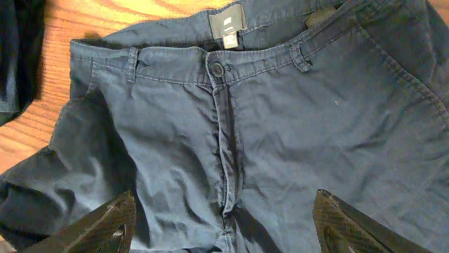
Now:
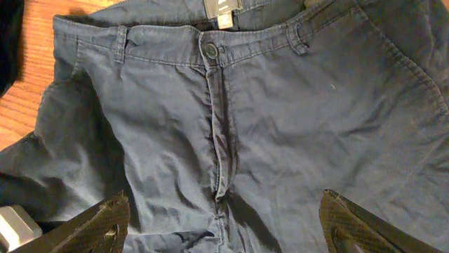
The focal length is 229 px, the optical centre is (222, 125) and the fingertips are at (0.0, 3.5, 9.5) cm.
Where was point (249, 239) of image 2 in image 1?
out of view
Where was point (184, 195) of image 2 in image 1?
[192, 210]
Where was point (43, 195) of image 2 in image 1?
[57, 207]
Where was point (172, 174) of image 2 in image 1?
[181, 189]
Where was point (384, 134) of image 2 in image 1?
[389, 149]
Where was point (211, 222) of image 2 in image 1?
[219, 237]
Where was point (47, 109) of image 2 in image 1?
[64, 125]
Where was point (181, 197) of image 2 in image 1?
[189, 212]
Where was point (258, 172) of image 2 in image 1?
[265, 187]
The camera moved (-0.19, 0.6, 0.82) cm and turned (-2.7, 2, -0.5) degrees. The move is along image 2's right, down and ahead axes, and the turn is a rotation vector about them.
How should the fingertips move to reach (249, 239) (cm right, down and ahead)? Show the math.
In image 1: out of view, so can't triangulate
Estimated depth ≈ 26.8 cm
Right of the camera = (x − centre x) × depth / focal length = (249 − 222) × 26.8 / 229 = 3.2 cm
Down from the camera = (y − centre y) × depth / focal length = (239 − 125) × 26.8 / 229 = 13.3 cm
Offset = (right, down, depth) − fingertips = (3.2, 13.3, 26.8) − (0.0, 3.5, 9.5) = (3.2, 9.8, 17.3) cm
Between the fingers? no
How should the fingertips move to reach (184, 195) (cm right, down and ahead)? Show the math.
In image 1: (192, 210)
Lens distortion: small
With the camera's turn undone = (192, 210) rotated by (2.7, -2, 0.5) degrees = (184, 198)
Parallax in y = 198 − 195 = 3 px, too small to triangulate
Estimated depth ≈ 24.1 cm
Right of the camera = (x − centre x) × depth / focal length = (184 − 222) × 24.1 / 229 = -4.0 cm
Down from the camera = (y − centre y) × depth / focal length = (195 − 125) × 24.1 / 229 = 7.4 cm
Offset = (right, down, depth) − fingertips = (-4.0, 7.4, 24.1) − (0.0, 3.5, 9.5) = (-4.0, 3.9, 14.6) cm
Between the fingers? no
